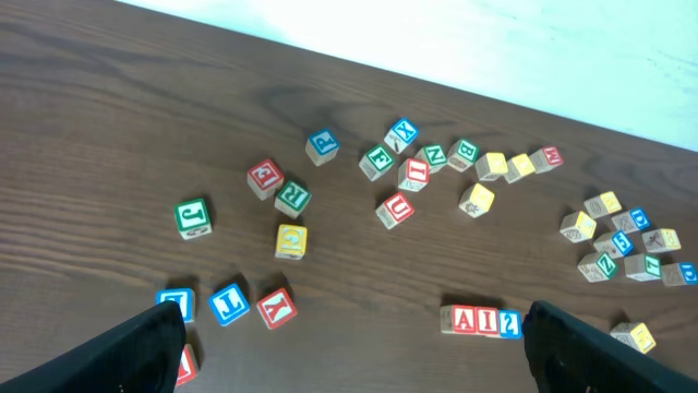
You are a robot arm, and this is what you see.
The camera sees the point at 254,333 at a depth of 14.4 in.
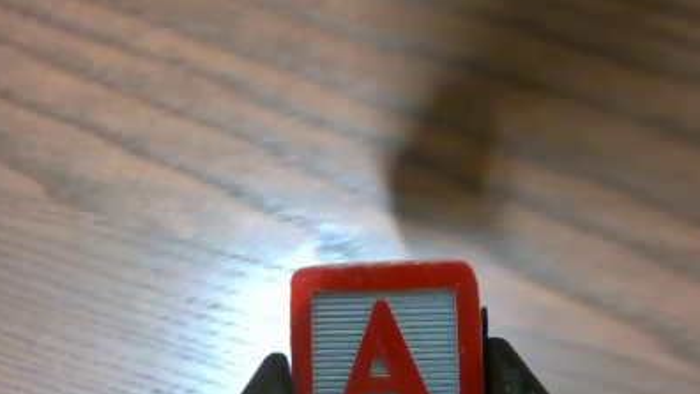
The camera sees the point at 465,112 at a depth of 5.6 in.
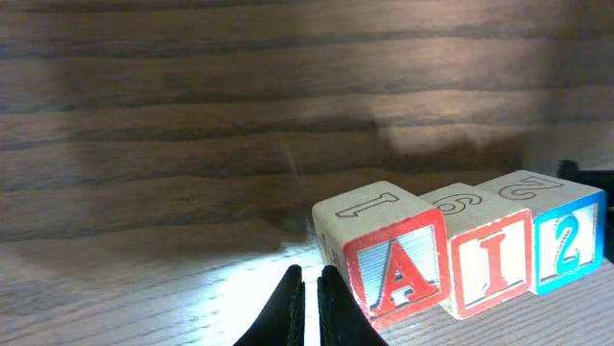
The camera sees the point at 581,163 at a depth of 5.3 in.
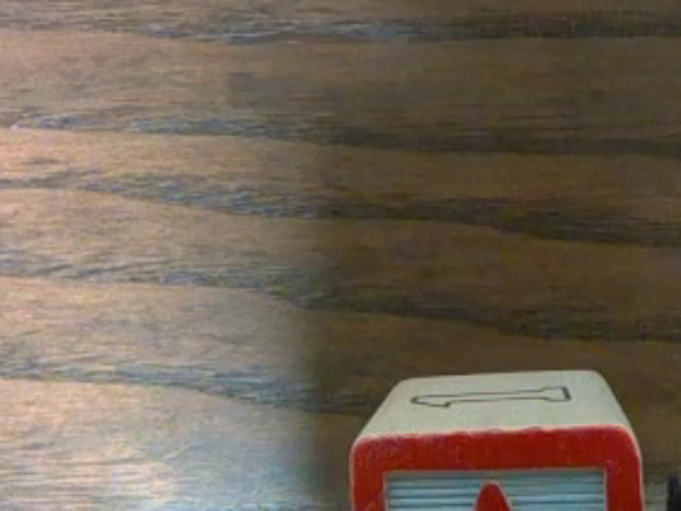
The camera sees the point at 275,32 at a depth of 4.4 in.
